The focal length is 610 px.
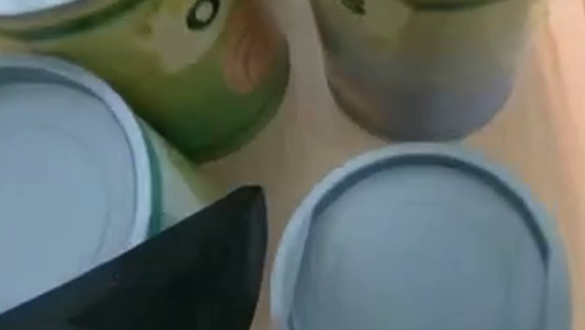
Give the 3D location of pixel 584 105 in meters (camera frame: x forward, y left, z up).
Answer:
(0.335, -0.173, 0.035)

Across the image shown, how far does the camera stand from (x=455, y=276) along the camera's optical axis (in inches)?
4.88

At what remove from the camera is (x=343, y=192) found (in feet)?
0.442

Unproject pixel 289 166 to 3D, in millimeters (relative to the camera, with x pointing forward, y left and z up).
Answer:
(354, 0, -1)

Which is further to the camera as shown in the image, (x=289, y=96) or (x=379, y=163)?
(x=289, y=96)

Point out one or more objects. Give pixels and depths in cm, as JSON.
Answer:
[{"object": "pale-topped can", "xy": [414, 273], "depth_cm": 12.6}]

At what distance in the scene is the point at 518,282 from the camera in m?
0.122

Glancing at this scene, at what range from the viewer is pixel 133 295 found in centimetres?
7.0

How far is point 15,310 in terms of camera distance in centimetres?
7.0

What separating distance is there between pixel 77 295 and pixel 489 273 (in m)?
0.082

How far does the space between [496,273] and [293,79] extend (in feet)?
0.856

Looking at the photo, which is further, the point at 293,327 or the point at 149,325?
the point at 293,327

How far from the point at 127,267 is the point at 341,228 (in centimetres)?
6.2

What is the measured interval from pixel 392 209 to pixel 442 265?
0.053 feet

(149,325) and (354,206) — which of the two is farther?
(354,206)

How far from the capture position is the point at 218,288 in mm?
88

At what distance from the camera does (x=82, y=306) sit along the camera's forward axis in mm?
69

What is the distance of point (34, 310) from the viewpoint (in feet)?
0.228
